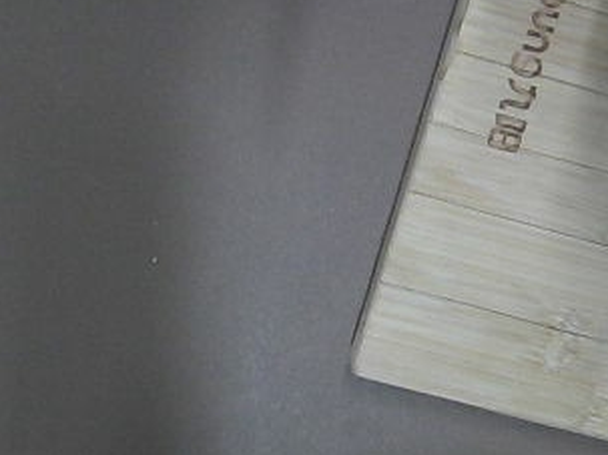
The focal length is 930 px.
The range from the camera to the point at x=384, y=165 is 0.300 m.
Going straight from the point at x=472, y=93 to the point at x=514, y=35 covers 0.021 m.
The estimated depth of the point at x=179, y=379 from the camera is 0.319 m.
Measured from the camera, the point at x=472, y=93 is 0.278 m away.
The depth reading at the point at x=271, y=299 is 0.312 m.
